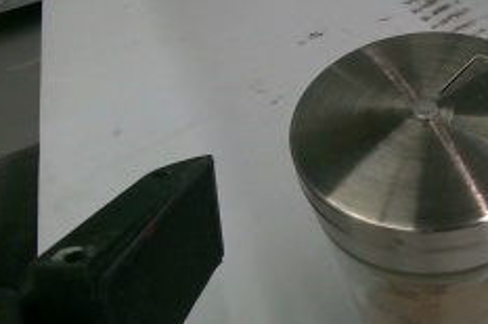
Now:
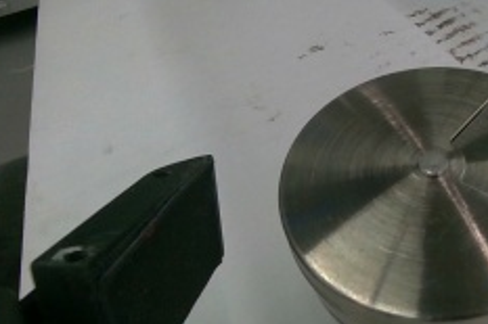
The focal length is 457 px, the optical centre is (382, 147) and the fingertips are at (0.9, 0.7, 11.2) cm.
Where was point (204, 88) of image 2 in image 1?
[207, 74]
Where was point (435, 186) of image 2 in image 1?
[427, 128]
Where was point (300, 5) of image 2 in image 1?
out of view
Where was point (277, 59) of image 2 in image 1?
[278, 45]
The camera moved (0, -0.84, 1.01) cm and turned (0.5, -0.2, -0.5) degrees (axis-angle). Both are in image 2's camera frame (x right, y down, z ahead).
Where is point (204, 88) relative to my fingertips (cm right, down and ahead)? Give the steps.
In image 1: (207, 74)
Lens distortion: small, but the point shifts too little to triangulate reliably
Depth ≈ 26.0 cm
Right of the camera = (x - centre x) × depth / focal length = (204 - 382) × 26.0 / 457 = -10.1 cm
Down from the camera = (y - centre y) × depth / focal length = (88 - 147) × 26.0 / 457 = -3.4 cm
Offset = (right, down, depth) - fingertips = (-10.1, -3.4, 26.0) - (0.9, 0.7, 11.2) = (-11.0, -4.1, 14.8) cm
Between the fingers? no
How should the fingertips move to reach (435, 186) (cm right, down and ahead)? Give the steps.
In image 1: (427, 128)
Lens distortion: small
With the camera's turn undone = (427, 128) rotated by (-0.5, 0.2, 0.5) degrees = (429, 132)
Parallax in y = 132 - 186 = -54 px
Pixels from centre = 132 - 147 = -15 px
Depth = (focal length × move down - pixels from centre × move ahead) / parallax = (457 × (-0.84) - (-15) × 1.01) / (-54) = (-383.88 - (-15.15)) / (-54) = -368.73 / (-54) = 6.8 cm
Right of the camera = (x - centre x) × depth / focal length = (435 - 382) × 6.8 / 457 = 0.8 cm
Down from the camera = (y - centre y) × depth / focal length = (186 - 147) × 6.8 / 457 = 0.6 cm
Offset = (right, down, depth) - fingertips = (0.8, 0.6, 6.8) - (0.9, 0.7, 11.2) = (-0.1, -0.1, -4.4) cm
Between the fingers? maybe
